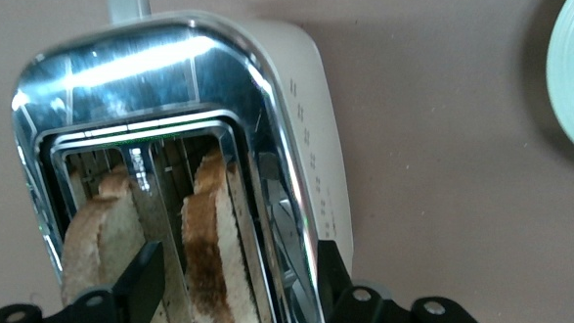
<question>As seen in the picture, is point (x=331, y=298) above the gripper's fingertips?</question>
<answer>No.</answer>
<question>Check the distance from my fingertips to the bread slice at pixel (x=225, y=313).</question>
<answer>The gap is 2.3 cm.</answer>
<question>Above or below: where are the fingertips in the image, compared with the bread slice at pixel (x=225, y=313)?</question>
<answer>The fingertips appear above the bread slice at pixel (x=225, y=313) in the image.</answer>
